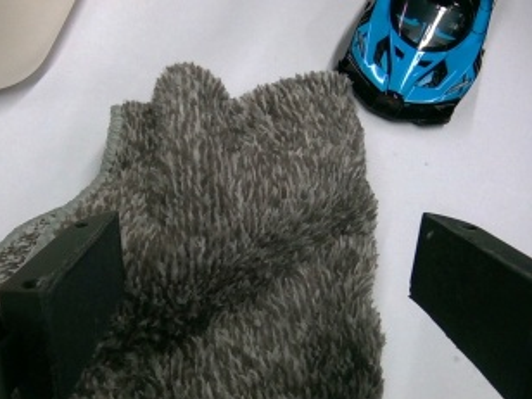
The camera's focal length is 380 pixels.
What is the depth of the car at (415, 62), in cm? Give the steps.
Real size ~ 7.2 cm
Endpoints: (339, 62), (481, 62)
Size in pixels = 481 - 339 = 142 px
Depth = focal length * real size / size in pixels = 380 * 7.2 / 142 = 19.3 cm
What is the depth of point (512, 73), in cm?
22.4
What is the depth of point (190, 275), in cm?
10.6
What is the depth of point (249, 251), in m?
0.112
